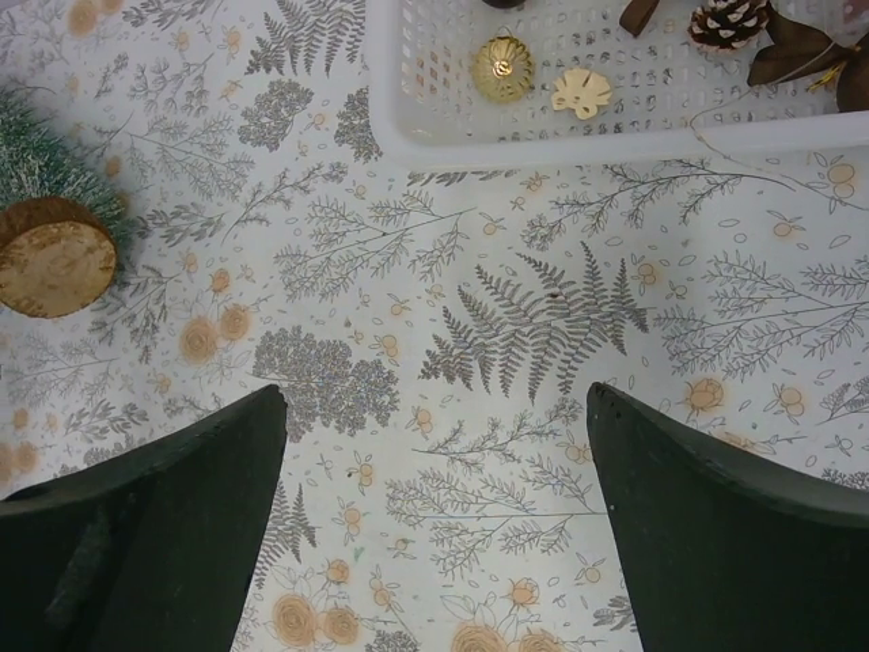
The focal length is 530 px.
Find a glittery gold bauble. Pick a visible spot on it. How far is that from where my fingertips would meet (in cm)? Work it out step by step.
Where the fingertips would meet: at (433, 401), depth ≈ 14.9 cm
Glittery gold bauble: at (503, 71), depth ≈ 33.7 cm
Ahead = object depth - fingertip depth = 33.7 - 14.9 = 18.8 cm
Right of the fingertips ≈ 4.2 cm
Down from the fingertips ≈ -18.5 cm
Distance = sqrt(ahead^2 + right^2 + down^2) = sqrt(18.8^2 + 4.2^2 + (-18.5)^2) = 26.7 cm
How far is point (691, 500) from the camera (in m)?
0.088
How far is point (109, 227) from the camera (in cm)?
46.3
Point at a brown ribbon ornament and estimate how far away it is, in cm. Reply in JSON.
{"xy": [801, 50], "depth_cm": 28.9}
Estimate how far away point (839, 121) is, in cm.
22.2
